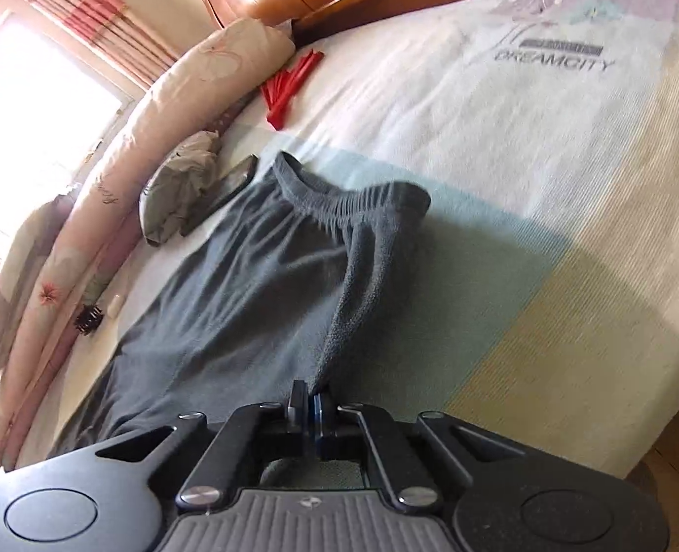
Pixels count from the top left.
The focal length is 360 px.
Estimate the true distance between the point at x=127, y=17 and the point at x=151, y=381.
around 248.2 centimetres
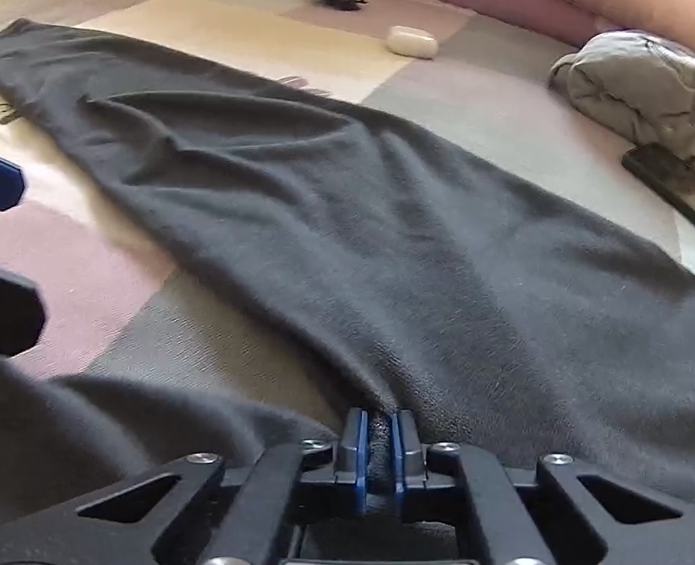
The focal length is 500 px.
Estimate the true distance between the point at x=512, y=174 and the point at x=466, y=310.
around 12.9 centimetres
